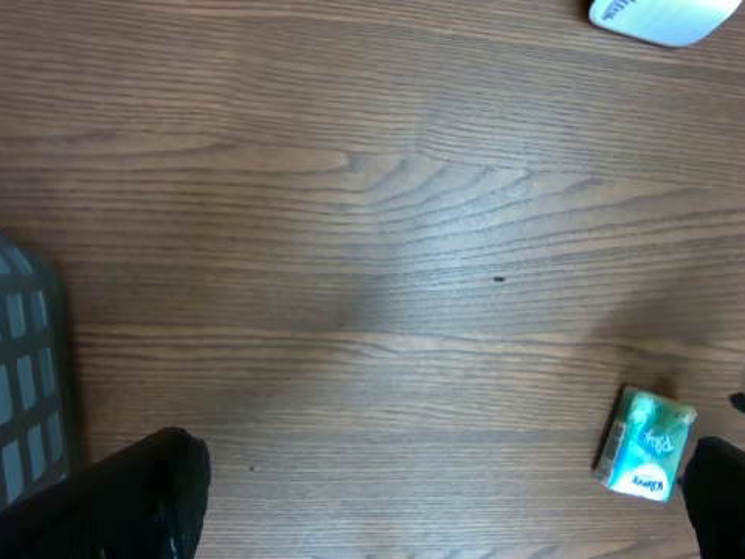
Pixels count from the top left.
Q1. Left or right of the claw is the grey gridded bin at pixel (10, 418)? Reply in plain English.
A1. The grey gridded bin is positioned to the gripper's left.

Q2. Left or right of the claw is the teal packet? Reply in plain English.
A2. The teal packet is positioned to the gripper's right.

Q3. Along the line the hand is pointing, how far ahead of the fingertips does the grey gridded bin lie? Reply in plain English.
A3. Counting only the direction the gripper points, the grey gridded bin is ahead of the jaw tips by 4.3 inches.

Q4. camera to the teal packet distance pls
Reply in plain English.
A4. The camera sees the teal packet at a depth of 14.4 inches.

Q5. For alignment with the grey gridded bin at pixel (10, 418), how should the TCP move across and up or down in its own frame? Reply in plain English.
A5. To center the grey gridded bin at pixel (10, 418) on the tool axis, the gripper moves 7.9 inches left and 3.4 inches down.

